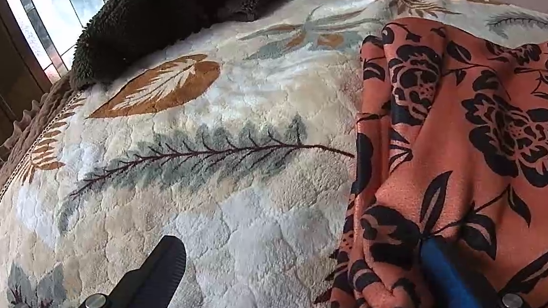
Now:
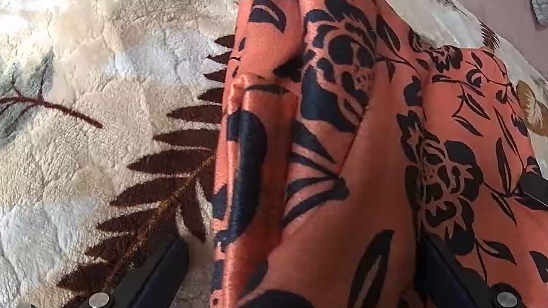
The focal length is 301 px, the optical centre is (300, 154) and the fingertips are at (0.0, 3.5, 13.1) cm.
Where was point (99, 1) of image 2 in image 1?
[326, 78]
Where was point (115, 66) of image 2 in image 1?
[353, 118]
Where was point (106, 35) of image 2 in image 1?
[341, 100]
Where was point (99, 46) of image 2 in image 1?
[338, 107]
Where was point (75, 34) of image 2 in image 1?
[315, 101]
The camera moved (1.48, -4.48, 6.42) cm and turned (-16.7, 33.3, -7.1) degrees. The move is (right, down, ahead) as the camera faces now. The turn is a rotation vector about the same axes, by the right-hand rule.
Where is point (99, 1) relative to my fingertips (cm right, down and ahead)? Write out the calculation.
In image 1: (326, 78)
Lens distortion: too large to triangulate
Depth ≈ 11.9 cm
Right of the camera ≈ -10.8 cm
Down from the camera ≈ -8.3 cm
Offset = (right, down, depth) - fingertips = (-10.8, -8.3, 11.9) - (0.0, 3.5, 13.1) = (-10.8, -11.8, -1.2) cm
Between the fingers? no
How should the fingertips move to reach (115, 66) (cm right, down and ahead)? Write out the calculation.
In image 1: (353, 118)
Lens distortion: too large to triangulate
Depth ≈ 11.9 cm
Right of the camera ≈ -8.8 cm
Down from the camera ≈ -4.2 cm
Offset = (right, down, depth) - fingertips = (-8.8, -4.2, 11.9) - (0.0, 3.5, 13.1) = (-8.8, -7.7, -1.2) cm
Between the fingers? no
